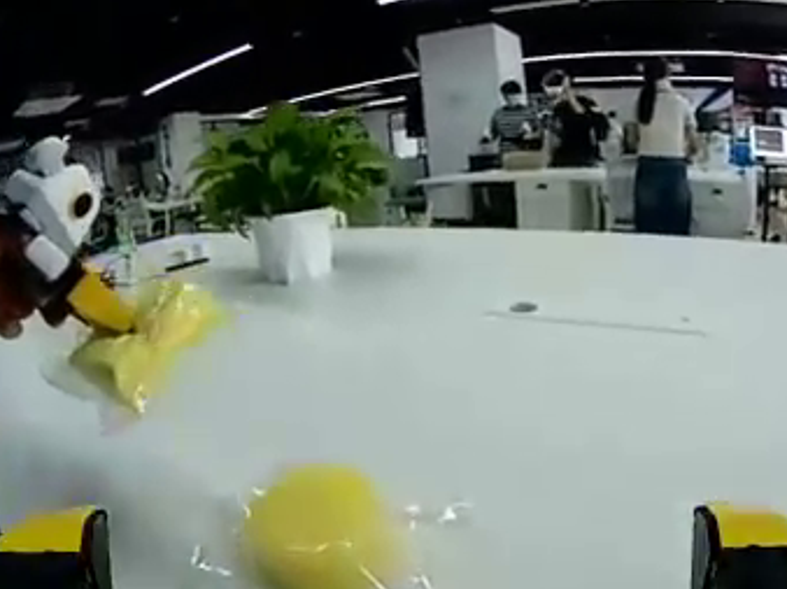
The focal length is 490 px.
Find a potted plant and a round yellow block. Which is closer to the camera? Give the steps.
Potted plant: pixel (275, 180), depth: about 79.1 cm
Round yellow block: pixel (322, 541), depth: about 21.3 cm
Depths: 21.3 < 79.1
Answer: round yellow block
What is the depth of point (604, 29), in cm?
513.0
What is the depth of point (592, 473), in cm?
29.7
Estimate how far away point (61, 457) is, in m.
0.35
